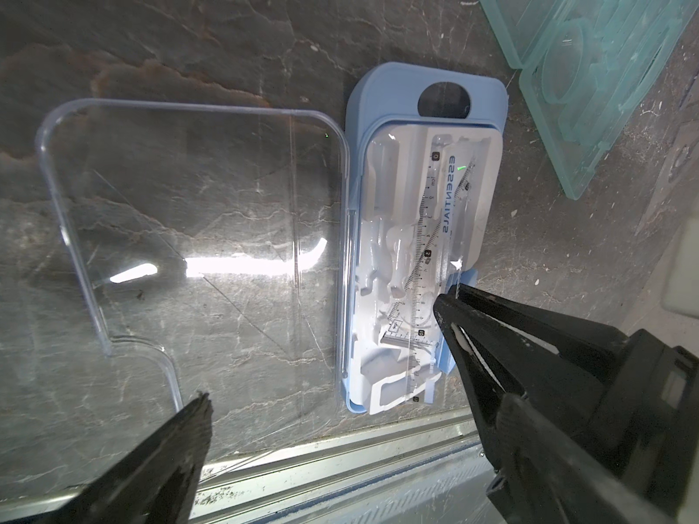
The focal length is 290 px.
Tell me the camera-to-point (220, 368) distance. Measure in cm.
15.3
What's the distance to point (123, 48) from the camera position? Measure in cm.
9.1
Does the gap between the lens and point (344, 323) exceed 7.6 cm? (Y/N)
Y
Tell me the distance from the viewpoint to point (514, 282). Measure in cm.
28.2
